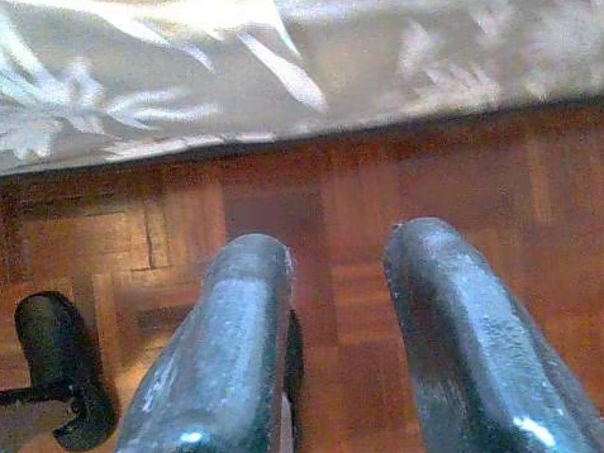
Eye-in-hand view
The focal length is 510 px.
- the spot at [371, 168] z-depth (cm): 67
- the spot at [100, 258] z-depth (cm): 68
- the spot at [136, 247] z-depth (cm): 68
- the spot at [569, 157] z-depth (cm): 67
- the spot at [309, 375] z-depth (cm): 68
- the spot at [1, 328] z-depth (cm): 69
